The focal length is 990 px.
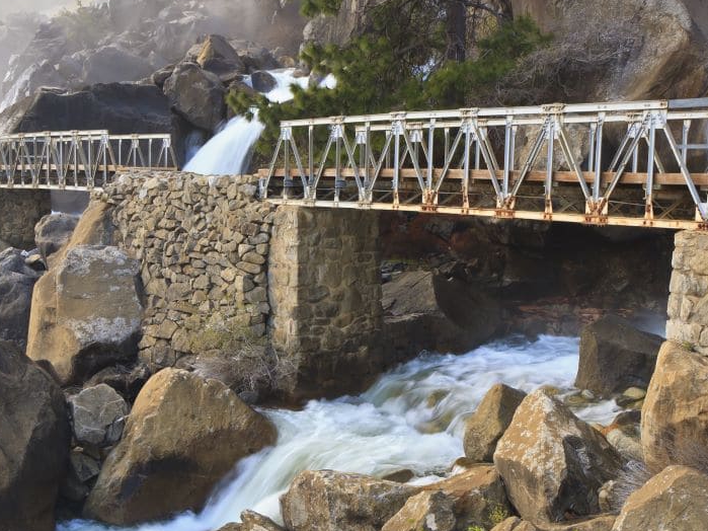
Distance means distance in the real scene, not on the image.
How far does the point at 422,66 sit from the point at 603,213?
9233 millimetres

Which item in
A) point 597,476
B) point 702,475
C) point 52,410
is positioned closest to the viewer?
point 702,475

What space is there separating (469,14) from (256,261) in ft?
32.1

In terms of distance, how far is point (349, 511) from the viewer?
31.2ft

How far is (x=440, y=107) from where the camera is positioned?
16.9m

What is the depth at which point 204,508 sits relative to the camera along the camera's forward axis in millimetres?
11776

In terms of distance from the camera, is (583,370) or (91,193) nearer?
(583,370)

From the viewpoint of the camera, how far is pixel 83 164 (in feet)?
82.9

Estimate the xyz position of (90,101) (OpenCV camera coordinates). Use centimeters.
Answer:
(-854, -529, 3282)

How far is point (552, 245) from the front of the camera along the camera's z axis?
21.1 m

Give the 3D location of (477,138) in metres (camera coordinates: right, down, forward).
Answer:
(1.53, -1.56, 12.29)

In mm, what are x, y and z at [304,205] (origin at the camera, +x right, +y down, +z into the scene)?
(-765, -929, 15513)

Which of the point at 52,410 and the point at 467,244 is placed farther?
the point at 467,244

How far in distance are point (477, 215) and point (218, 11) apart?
41.7 meters

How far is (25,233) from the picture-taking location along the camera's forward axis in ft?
95.4

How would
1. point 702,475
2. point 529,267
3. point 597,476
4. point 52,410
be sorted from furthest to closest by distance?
point 529,267 > point 52,410 > point 597,476 > point 702,475

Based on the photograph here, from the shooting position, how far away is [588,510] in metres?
8.77

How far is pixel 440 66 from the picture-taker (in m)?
17.8

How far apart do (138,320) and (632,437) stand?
9.59 metres

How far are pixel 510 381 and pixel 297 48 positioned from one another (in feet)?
96.6

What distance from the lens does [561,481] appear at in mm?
8644

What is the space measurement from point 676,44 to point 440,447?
956 cm

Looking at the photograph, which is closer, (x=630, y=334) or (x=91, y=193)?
(x=630, y=334)
